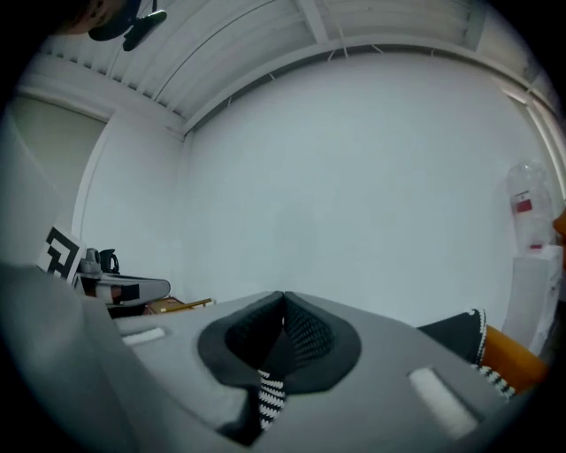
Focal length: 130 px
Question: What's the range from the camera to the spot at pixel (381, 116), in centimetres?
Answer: 47.7 cm.

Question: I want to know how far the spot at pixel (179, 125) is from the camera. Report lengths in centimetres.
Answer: 115.8 cm.

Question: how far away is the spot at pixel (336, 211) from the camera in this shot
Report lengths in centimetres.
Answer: 50.9 cm.

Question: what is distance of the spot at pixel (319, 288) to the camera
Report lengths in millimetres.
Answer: 486 mm.

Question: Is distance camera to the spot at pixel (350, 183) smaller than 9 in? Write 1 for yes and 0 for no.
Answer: 0

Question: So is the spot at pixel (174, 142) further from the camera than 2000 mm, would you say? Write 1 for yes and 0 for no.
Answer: 0

